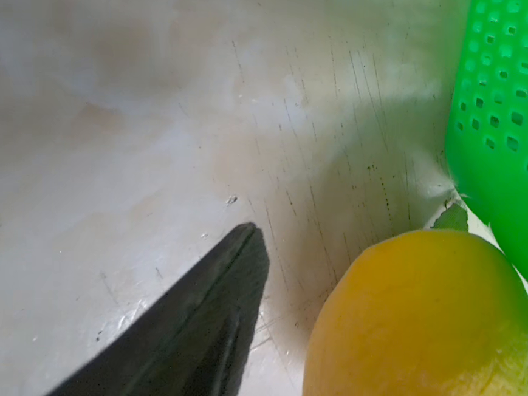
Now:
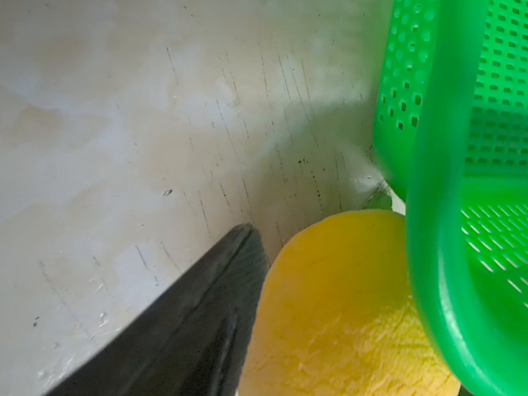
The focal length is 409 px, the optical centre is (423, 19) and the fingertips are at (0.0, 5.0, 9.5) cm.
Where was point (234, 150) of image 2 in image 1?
[301, 155]
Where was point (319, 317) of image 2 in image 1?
[393, 358]
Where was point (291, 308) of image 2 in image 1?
[361, 340]
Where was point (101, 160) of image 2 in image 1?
[164, 165]
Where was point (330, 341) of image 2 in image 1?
[404, 389]
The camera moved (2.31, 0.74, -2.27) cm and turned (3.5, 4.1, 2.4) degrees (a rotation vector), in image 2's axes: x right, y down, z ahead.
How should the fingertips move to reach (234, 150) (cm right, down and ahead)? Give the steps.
In image 1: (301, 155)
Lens distortion: small
Corrected for the turn = (301, 155) rotated by (-3.5, -4.1, -2.4) degrees = (272, 193)
Shift in y = 193 − 150 = 43 px
Pixels from centre = 193 − 19 = 174 px
Depth = (focal length × move down − pixels from centre × move ahead) ÷ shift = (409 × 0.74 − 174 × (-2.27)) ÷ 43 = (302.66 − (-394.98)) ÷ 43 = 697.64 ÷ 43 = 16.2 cm
Right of the camera ≈ -7.5 cm
Down from the camera ≈ 4.9 cm
From the fingertips = (right, down, depth) − fingertips = (-7.5, 4.9, 16.2) − (0.0, 5.0, 9.5) = (-7.5, -0.1, 6.7) cm
Between the fingers? no
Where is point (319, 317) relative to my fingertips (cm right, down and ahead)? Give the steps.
In image 1: (393, 358)
Lens distortion: small
Corrected for the turn = (393, 358) rotated by (-3.5, -4.1, -2.4) degrees = (377, 407)
Shift in y = 407 − 317 = 90 px
Pixels from centre = 407 − 19 = 388 px
Depth = (focal length × move down − pixels from centre × move ahead) ÷ shift = (409 × 0.74 − 388 × (-2.27)) ÷ 90 = (302.66 − (-880.76)) ÷ 90 = 1183.42 ÷ 90 = 13.1 cm
Right of the camera ≈ -3.4 cm
Down from the camera ≈ 9.0 cm
From the fingertips = (right, down, depth) − fingertips = (-3.4, 9.0, 13.1) − (0.0, 5.0, 9.5) = (-3.4, 4.0, 3.6) cm
Between the fingers? no
